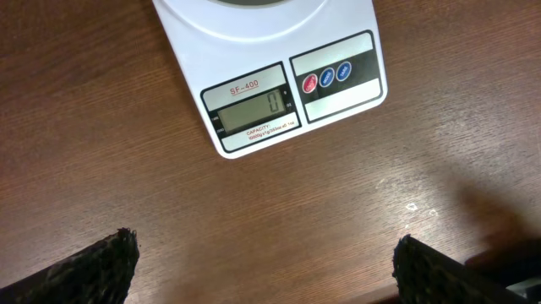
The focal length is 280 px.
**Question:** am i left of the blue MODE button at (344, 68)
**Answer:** yes

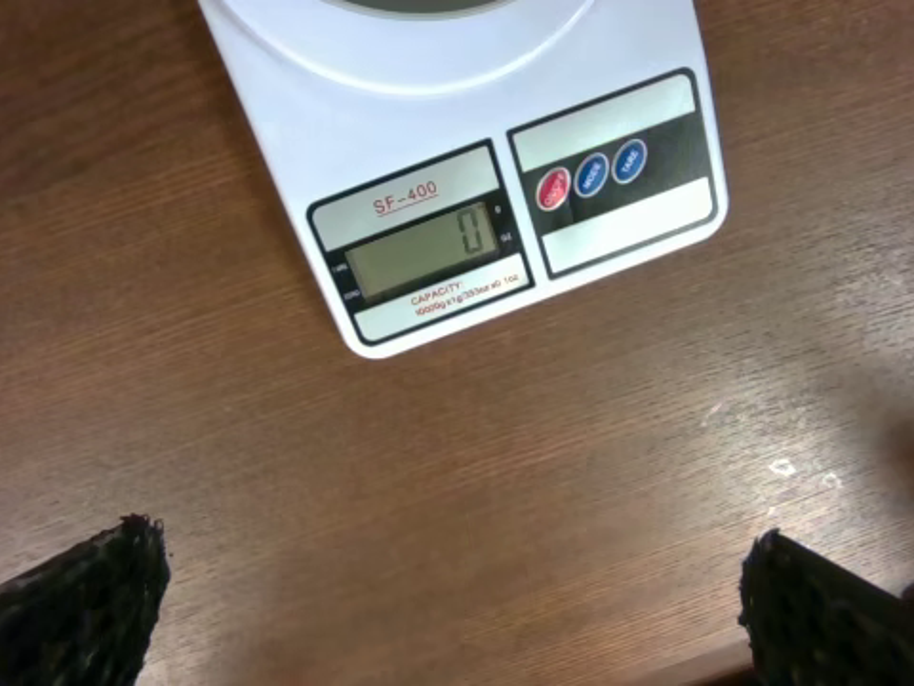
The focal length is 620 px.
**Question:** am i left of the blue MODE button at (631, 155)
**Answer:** yes

